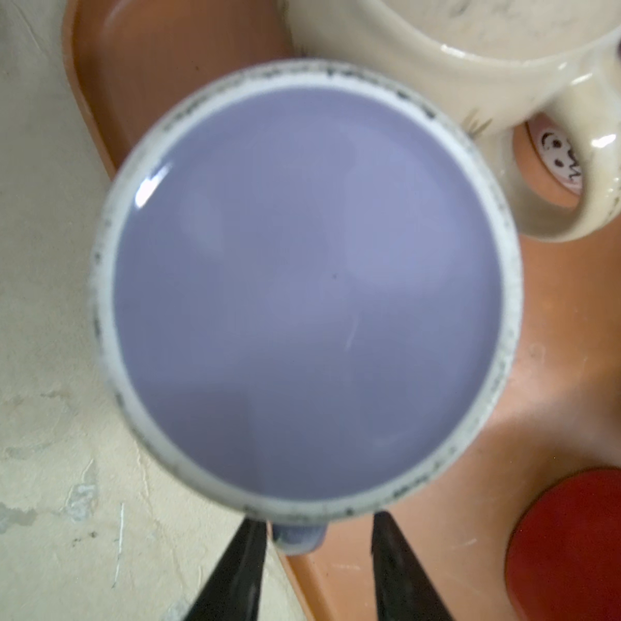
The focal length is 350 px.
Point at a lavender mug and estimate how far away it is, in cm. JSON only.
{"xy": [305, 290], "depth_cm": 5.9}
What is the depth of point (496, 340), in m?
0.061
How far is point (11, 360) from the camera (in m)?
0.143
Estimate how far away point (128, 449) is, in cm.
15.1
